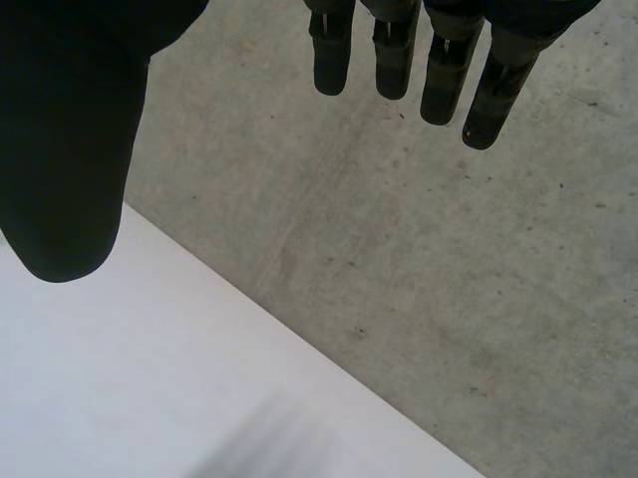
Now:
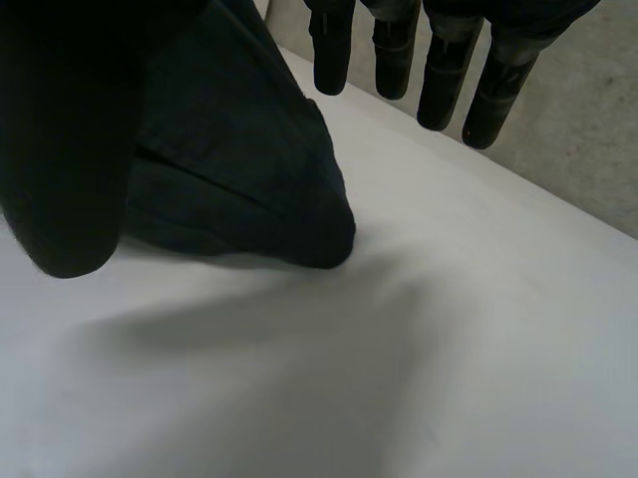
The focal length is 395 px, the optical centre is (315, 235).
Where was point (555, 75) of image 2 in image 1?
[299, 248]
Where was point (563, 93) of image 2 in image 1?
[304, 262]
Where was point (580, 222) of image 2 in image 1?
[311, 364]
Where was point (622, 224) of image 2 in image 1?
[341, 362]
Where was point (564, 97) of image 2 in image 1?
[305, 265]
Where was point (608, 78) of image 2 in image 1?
[329, 257]
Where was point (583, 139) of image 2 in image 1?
[317, 298]
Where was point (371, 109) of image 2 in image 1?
[159, 257]
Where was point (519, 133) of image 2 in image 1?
[277, 286]
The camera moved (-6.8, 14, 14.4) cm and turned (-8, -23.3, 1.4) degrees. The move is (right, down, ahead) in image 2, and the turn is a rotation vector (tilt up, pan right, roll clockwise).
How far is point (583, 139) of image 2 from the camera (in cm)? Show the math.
Same point in image 1: (317, 298)
Lens distortion: small
Corrected for the turn = (317, 298) rotated by (8, 23.3, -1.4) degrees = (488, 243)
Parallax in y = 243 - 139 = 104 px
Pixels from centre = 243 - 235 = 8 px
Depth = (focal length * move down - pixels from centre * move ahead) / parallax = (395 * 14 - 8 * 14.4) / 104 = (5530 - 115.2) / 104 = 5414.8 / 104 = 52.1 cm
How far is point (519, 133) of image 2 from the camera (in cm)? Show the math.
Same point in image 1: (277, 286)
Lens distortion: small
Corrected for the turn = (277, 286) rotated by (8, 23.3, -1.4) degrees = (442, 230)
Parallax in y = 230 - 133 = 97 px
Pixels from centre = 230 - 235 = -5 px
Depth = (focal length * move down - pixels from centre * move ahead) / parallax = (395 * 14 - (-5) * 14.4) / 97 = (5530 - (-72)) / 97 = 5602 / 97 = 57.8 cm
